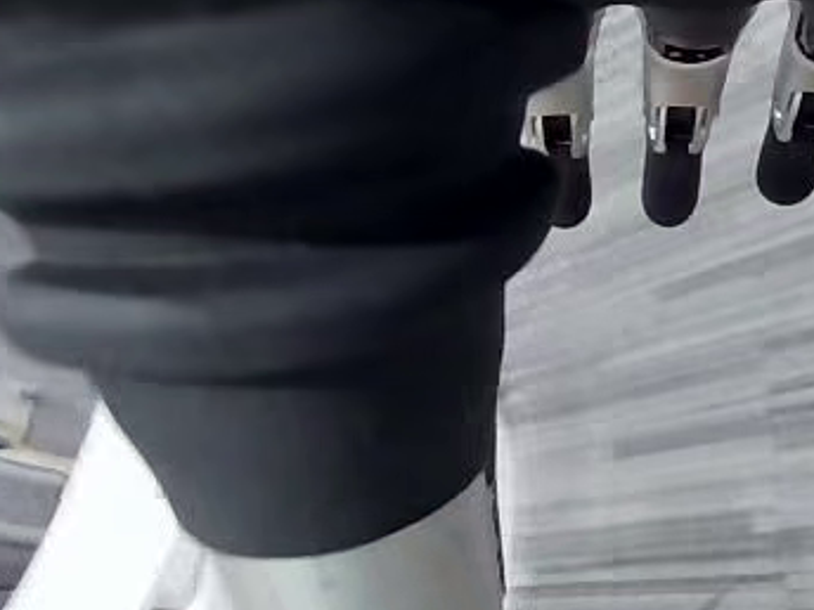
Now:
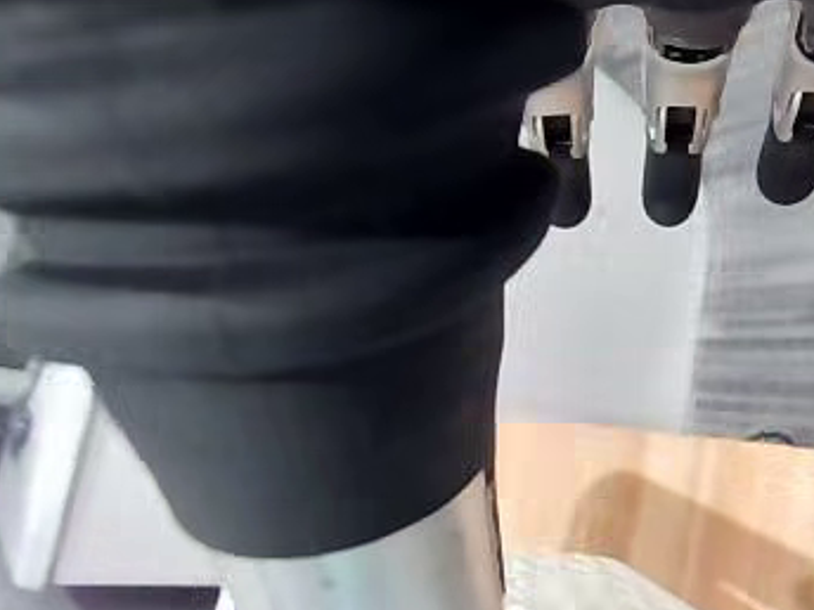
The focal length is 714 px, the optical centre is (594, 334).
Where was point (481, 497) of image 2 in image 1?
on the gripper
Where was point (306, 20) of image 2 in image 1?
on the gripper
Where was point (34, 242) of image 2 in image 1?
on the gripper
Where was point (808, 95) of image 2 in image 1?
on the gripper
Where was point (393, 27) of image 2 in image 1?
on the gripper
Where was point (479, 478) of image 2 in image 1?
on the gripper
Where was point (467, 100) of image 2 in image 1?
on the gripper
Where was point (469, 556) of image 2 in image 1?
on the gripper
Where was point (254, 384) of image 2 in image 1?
on the gripper
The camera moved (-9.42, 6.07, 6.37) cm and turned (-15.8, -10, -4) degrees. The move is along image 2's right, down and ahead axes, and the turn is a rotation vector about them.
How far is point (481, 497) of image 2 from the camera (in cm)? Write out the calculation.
In image 1: it moves with the camera, so can't triangulate
Estimated depth ≈ 7.1 cm
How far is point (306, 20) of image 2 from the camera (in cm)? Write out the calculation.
In image 1: it moves with the camera, so can't triangulate
Estimated depth ≈ 4.2 cm
